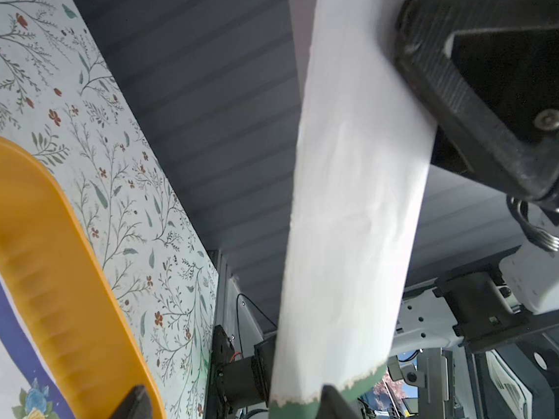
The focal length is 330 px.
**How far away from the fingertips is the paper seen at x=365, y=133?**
about 8.9 cm

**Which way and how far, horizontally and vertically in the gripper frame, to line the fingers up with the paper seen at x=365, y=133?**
right: 4.4 cm / up: 6.1 cm

